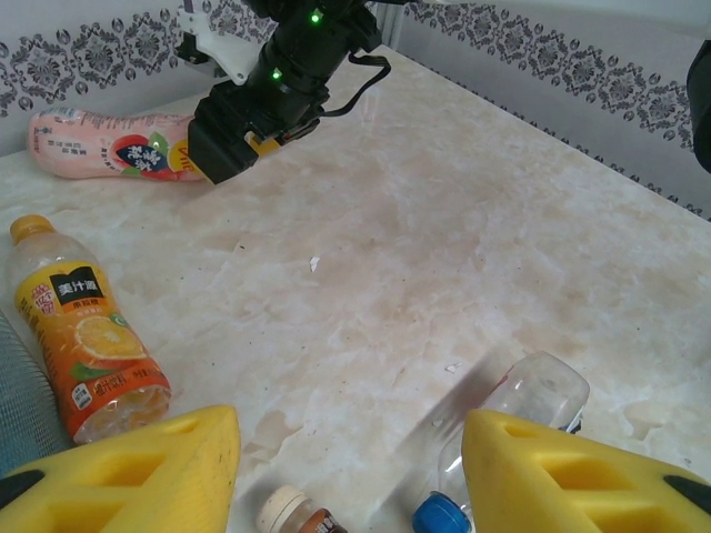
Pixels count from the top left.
If paint floods the photo upward from the bottom, does the orange-label bottle located at column 87, row 338 stay clear of it longer than the pink bottle located at column 101, row 142?
no
If this image were mirrored top-to-bottom, would the pink bottle located at column 101, row 142 then be to the right or left of the brown bottle located at column 284, row 513?
left
To set a cup down as far from the pink bottle located at column 101, row 142 as possible, which side of the image should it go on, left or right?
right
To make the orange-label bottle located at column 87, row 338's bounding box enclose the brown bottle located at column 284, row 513 as well, do you extend it on the left or right side?
right
Sorting the orange-label bottle located at column 87, row 338 and the pink bottle located at column 101, row 142 by pixel row counted from the top, smallest first, which ends up first in the list: the pink bottle located at column 101, row 142 or the orange-label bottle located at column 87, row 338?
the pink bottle
Camera's-eye view: which sideways move, left or right, would risk hitting the orange-label bottle located at column 87, row 338?
left
